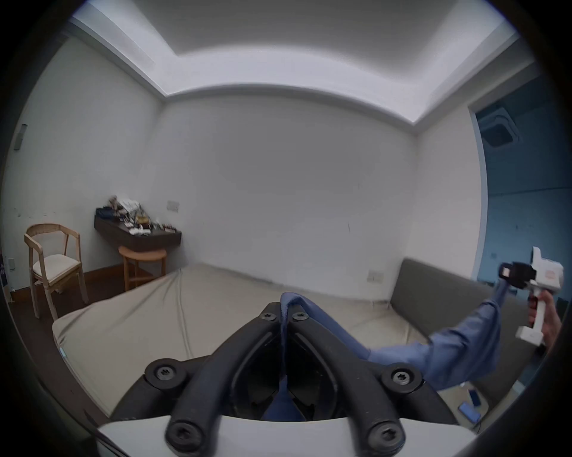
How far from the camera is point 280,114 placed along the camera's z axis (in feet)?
4.791

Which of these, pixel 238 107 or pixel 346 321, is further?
pixel 238 107

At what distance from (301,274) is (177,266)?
1.347 meters

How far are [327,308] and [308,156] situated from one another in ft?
4.374

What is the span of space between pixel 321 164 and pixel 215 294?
4.550 feet

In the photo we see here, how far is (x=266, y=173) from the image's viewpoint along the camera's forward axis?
1495mm

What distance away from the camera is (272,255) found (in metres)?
1.522

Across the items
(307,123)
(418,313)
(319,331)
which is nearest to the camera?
(319,331)

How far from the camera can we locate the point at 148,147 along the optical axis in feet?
5.157

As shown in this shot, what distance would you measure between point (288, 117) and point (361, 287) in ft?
5.983

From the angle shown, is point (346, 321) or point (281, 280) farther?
point (281, 280)

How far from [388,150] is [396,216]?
67.8 centimetres

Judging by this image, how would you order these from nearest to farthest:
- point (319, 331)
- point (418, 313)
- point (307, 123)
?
point (319, 331), point (418, 313), point (307, 123)

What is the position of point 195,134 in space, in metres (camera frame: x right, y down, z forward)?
(-1.012, -1.059, 1.519)

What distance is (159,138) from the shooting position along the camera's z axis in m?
1.554

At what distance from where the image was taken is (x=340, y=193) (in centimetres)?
146.6

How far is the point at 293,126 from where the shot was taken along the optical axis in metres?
1.460

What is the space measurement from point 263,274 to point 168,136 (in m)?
1.992

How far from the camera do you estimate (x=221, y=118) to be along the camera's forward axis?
1.494 metres

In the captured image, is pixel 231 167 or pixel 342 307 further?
pixel 231 167

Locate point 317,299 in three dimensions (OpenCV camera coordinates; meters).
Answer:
(0.262, 0.600, 1.352)

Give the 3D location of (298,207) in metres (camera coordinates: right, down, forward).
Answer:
(0.106, -0.192, 1.493)

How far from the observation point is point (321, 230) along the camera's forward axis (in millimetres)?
1489
